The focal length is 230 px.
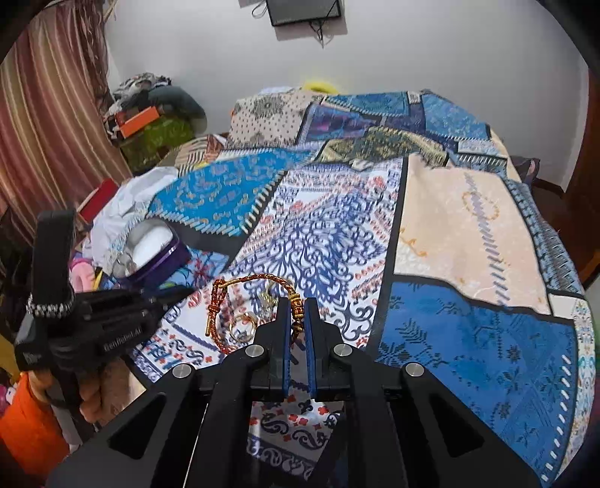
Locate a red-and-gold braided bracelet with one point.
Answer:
(263, 280)

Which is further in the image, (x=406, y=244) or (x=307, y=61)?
(x=307, y=61)

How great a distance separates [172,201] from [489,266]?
406 mm

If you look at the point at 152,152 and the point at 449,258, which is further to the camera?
the point at 152,152

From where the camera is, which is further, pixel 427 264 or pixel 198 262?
pixel 198 262

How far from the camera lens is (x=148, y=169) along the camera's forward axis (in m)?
1.418

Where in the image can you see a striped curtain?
(45, 131)

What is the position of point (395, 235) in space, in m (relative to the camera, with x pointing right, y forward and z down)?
(0.083, 0.174, -0.010)

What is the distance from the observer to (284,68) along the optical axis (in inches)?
43.33

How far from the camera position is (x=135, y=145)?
1.243 m

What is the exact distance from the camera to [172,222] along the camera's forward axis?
0.978 feet

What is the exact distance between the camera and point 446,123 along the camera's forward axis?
0.451m

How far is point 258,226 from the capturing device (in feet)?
0.874

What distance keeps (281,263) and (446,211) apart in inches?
7.07

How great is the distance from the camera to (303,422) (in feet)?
0.279

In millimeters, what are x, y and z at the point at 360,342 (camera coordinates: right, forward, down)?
(38, 119, 53)

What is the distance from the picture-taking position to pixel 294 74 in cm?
112.6

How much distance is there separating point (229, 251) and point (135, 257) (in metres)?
0.126

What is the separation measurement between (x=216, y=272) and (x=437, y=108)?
0.705 m
